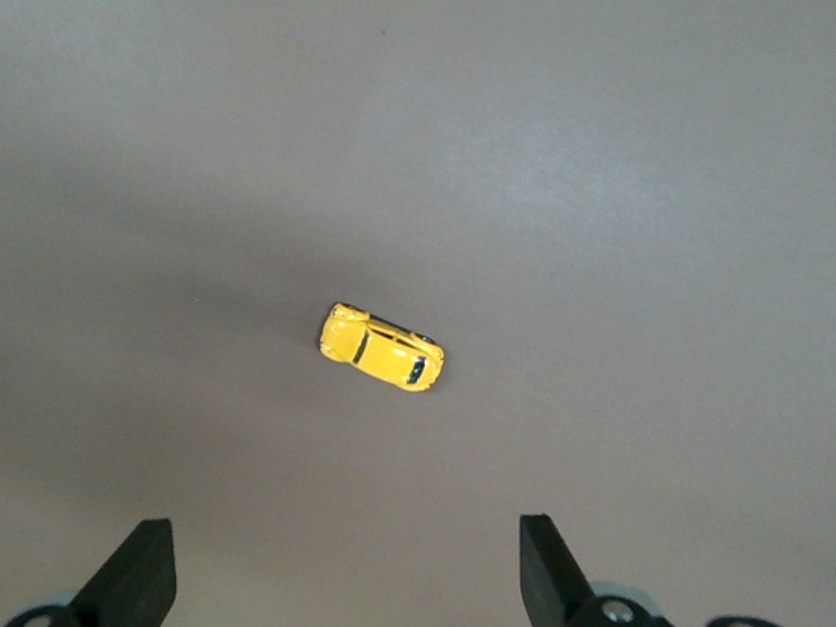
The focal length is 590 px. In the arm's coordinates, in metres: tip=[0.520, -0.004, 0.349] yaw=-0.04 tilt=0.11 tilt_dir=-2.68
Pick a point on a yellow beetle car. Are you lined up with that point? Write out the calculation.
Yellow beetle car: pixel (389, 352)
Where the gripper would land: (411, 309)
Error right in the picture ≈ -0.016 m
Error up in the picture ≈ -0.028 m
Picture right, in the arm's axes = (cos(yaw), sin(yaw)) = (cos(-0.04), sin(-0.04)) = (0.999, -0.040)
Picture up, in the arm's axes = (-sin(yaw), cos(yaw)) = (0.040, 0.999)
Move = error right × picture right + error up × picture up = -0.016 × (0.999, -0.040) + (-0.028) × (0.040, 0.999) = (-0.017, -0.027) m
New position = tip + move = (0.520, -0.004) + (-0.017, -0.027) = (0.503, -0.031) m
Length of the move = √((-0.017)² + (-0.027)²) = 0.032 m
Lined up (within 0.02 m)? 0.032 ≥ 0.02, so no
